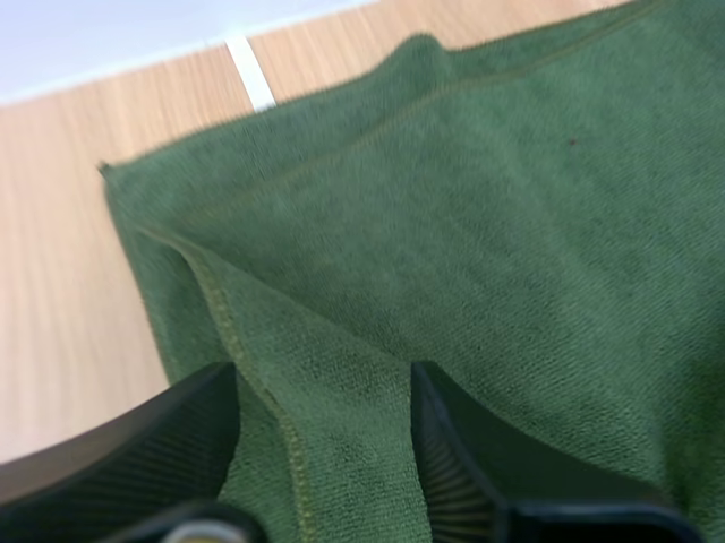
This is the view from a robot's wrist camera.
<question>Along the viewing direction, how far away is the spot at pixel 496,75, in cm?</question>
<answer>About 24.3 cm</answer>
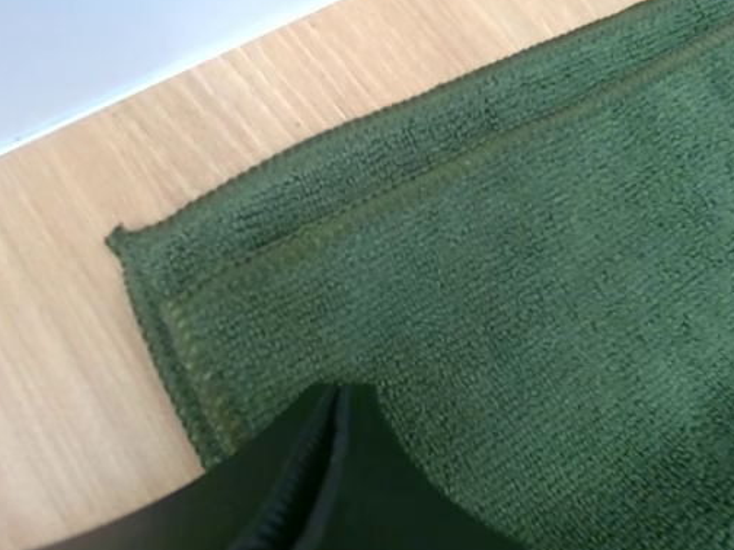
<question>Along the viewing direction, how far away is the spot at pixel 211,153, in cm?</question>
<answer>About 13.7 cm</answer>
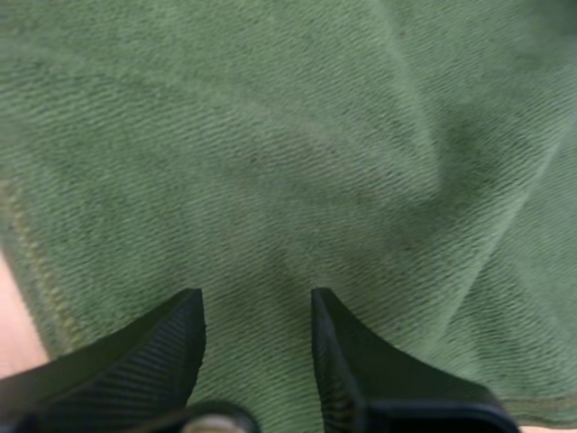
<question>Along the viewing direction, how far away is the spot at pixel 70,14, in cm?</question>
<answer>About 13.4 cm</answer>
